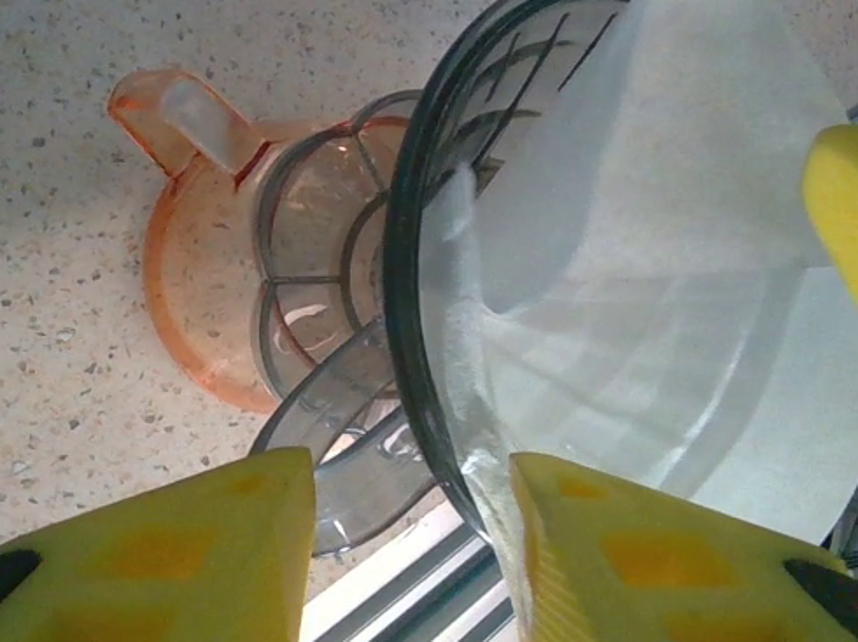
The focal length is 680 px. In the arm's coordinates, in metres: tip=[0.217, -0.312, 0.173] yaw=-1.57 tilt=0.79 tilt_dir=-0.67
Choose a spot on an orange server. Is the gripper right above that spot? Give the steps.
Orange server: at (189, 308)
Going straight down, the gripper lands at: (386, 478)
Gap right in the image ≈ 0.010 m, after correcting for the viewing angle (in raw pixels, the point is left of the landing spot)
Gap up in the image ≈ 0.026 m
Image right, in the arm's axes = (cos(yaw), sin(yaw)) = (cos(-1.57), sin(-1.57)) = (0.001, -1.000)
Image up, in the arm's axes = (-sin(yaw), cos(yaw)) = (1.000, 0.001)
Move = gap right * image right + gap up * image up = 0.010 * (0.001, -1.000) + 0.026 * (1.000, 0.001) = (0.026, -0.010) m
Target = tip + move = (0.217, -0.312) + (0.026, -0.010) = (0.243, -0.322) m
Distance to move = sqrt(0.026^2 + (-0.010)^2) = 0.028 m
Lined up (within 0.02 m)? 0.028 >= 0.02, so no
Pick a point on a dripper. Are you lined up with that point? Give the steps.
Dripper: at (426, 203)
Going straight down, the gripper lands at: (386, 478)
Gap right in the image ≈ 0.000 m
Gap up in the image ≈ 0.039 m
Image right, in the arm's axes = (cos(yaw), sin(yaw)) = (cos(-1.57), sin(-1.57)) = (0.001, -1.000)
Image up, in the arm's axes = (-sin(yaw), cos(yaw)) = (1.000, 0.001)
Move = gap right * image right + gap up * image up = 0.000 * (0.001, -1.000) + 0.039 * (1.000, 0.001) = (0.039, 0.000) m
Target = tip + move = (0.217, -0.312) + (0.039, 0.000) = (0.256, -0.312) m
Distance to move = sqrt(0.039^2 + 0.000^2) = 0.039 m
Lined up (within 0.02 m)? 0.039 >= 0.02, so no
